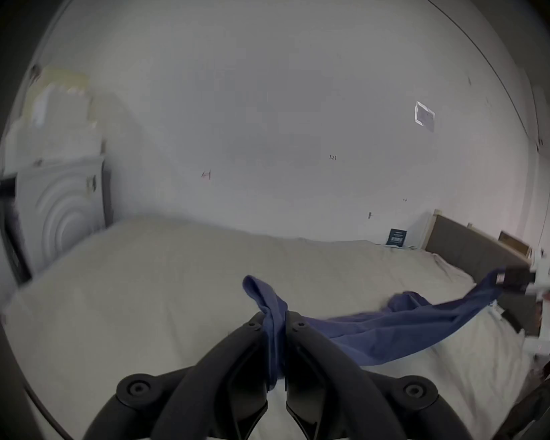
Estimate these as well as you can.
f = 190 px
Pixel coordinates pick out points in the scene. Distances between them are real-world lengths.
**Question:** Give an estimate of the distance between pixel x=379, y=293 and pixel x=346, y=190.
**Answer:** They're about 64.3 centimeters apart.

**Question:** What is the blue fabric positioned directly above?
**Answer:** The pale cloth-covered surface

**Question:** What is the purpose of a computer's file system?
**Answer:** A file system organises how data is stored on and retrieved from a storage device.

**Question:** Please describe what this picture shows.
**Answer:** A black robotic gripper holds a piece of blue fabric above a surface covered in pale cloth, with a plain, light-coloured wall behind it.

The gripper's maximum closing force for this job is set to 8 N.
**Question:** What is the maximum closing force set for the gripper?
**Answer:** The maximum closing force is set to 8 N.

**Question:** Find the distance between the beige bed at x=164, y=285 and pixel x=334, y=176.
**Answer:** The distance is about 95.5 centimeters.

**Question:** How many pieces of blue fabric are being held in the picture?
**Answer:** One

